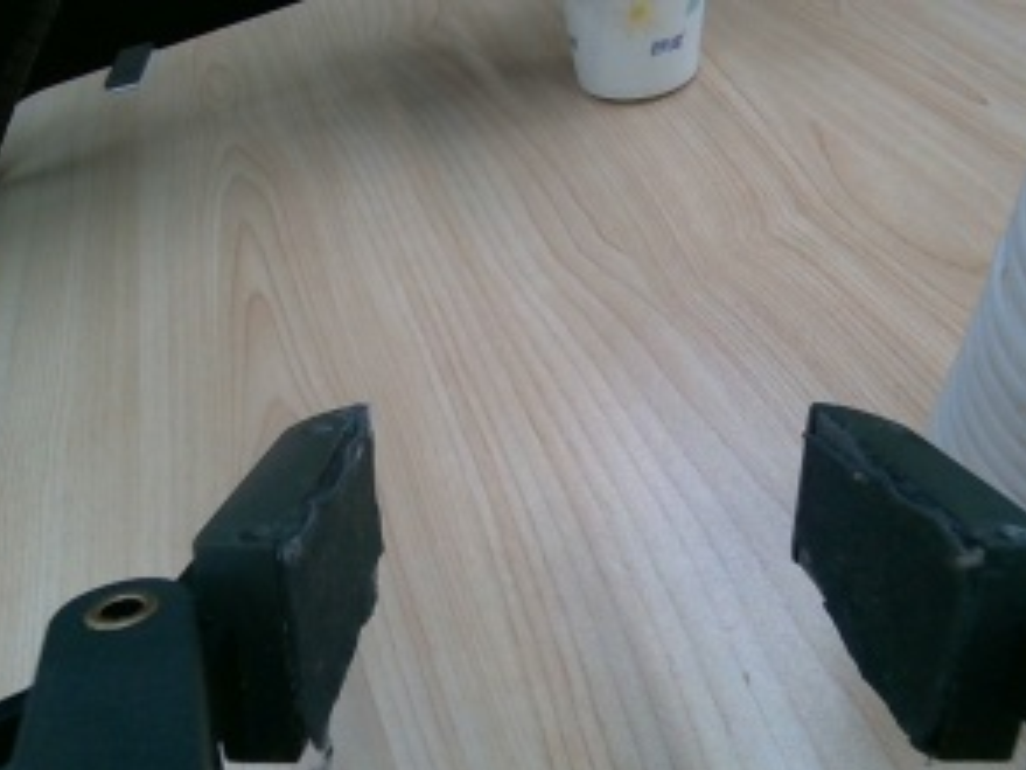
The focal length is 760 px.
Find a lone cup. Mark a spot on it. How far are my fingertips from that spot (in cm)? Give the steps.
Where the fingertips would meet: pixel (587, 464), depth: about 11.2 cm
Lone cup: pixel (635, 43), depth: about 30.5 cm
Ahead = object depth - fingertip depth = 30.5 - 11.2 = 19.3 cm
Right of the fingertips: about 3.5 cm
Down from the fingertips: about -15.8 cm
Total distance = sqrt(ahead^2 + right^2 + down^2) = sqrt(19.3^2 + 3.5^2 + (-15.8)^2) = 25.2 cm
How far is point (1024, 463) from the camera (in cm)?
12.0
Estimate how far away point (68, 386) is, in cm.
27.6
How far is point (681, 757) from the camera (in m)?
0.164
